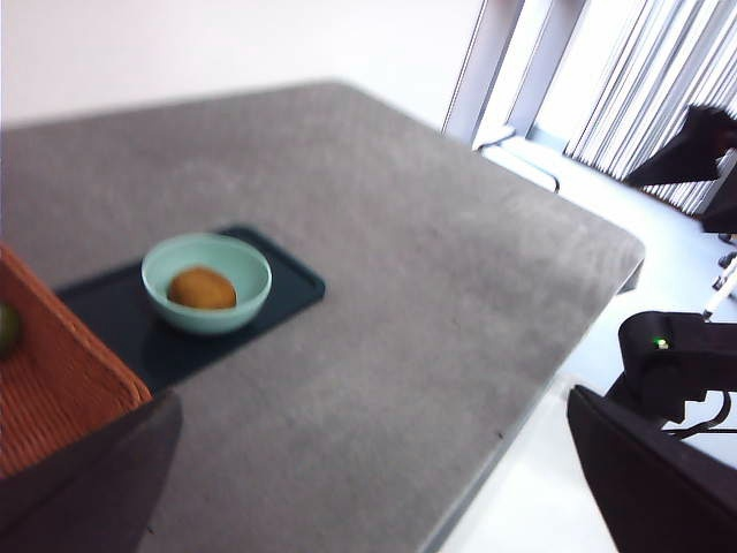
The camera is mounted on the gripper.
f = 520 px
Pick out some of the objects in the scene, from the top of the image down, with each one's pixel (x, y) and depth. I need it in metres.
1. light green bowl: [249, 271]; 0.560 m
2. orange food item: [196, 287]; 0.506 m
3. dark blue tray: [114, 304]; 0.528 m
4. green avocado: [9, 318]; 0.422 m
5. brown basket: [60, 384]; 0.419 m

